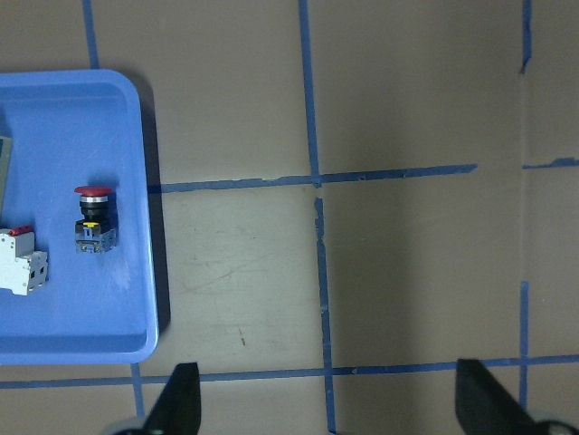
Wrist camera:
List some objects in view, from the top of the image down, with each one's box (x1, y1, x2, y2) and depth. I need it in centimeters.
- blue plastic tray: [0, 70, 158, 364]; 48.1 cm
- white circuit breaker: [0, 227, 48, 295]; 47.2 cm

